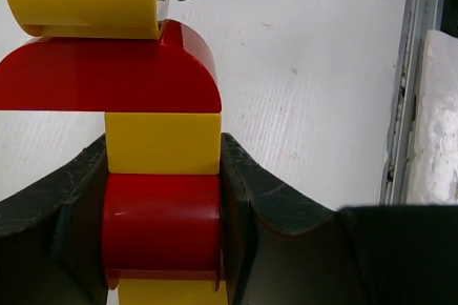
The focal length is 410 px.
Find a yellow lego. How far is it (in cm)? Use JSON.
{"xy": [175, 144], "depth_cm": 11.2}
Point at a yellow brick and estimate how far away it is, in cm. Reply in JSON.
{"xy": [145, 300], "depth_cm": 12.3}
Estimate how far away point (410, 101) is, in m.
0.44
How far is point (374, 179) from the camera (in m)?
0.42
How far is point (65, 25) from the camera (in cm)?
9.0
